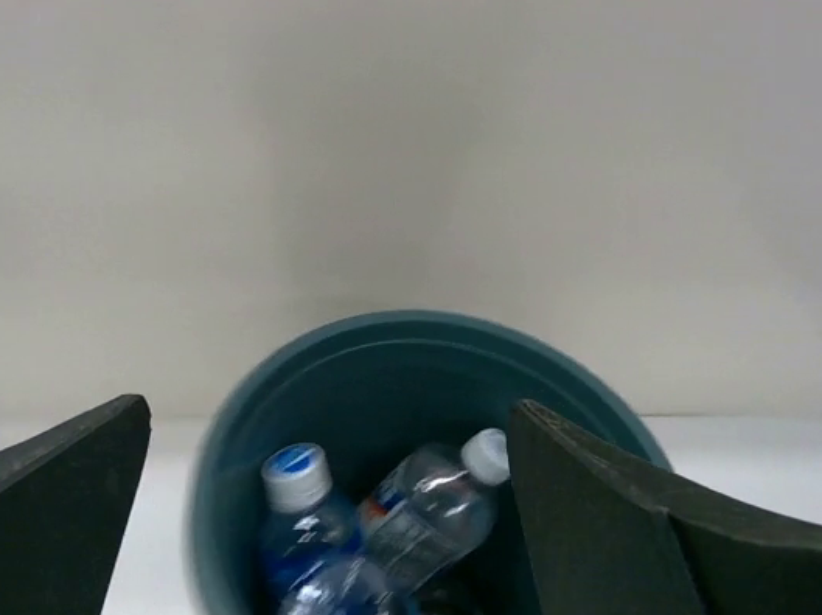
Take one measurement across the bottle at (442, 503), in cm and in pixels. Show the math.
Physical span ~ 6.3 cm
Edges: (409, 457), (473, 547)
Span in pixels = sqrt((473 - 409)**2 + (547 - 457)**2) = 110 px
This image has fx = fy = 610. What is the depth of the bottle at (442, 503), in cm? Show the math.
Distance from the camera = focal length * physical span / span in pixels = 610 * 6.3 / 110 = 34.9 cm
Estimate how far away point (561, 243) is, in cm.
43.3
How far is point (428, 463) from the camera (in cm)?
36.3
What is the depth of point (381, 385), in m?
0.377
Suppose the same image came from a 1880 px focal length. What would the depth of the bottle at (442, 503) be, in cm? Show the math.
Distance from the camera = focal length * physical span / span in pixels = 1880 * 6.3 / 110 = 107.7 cm
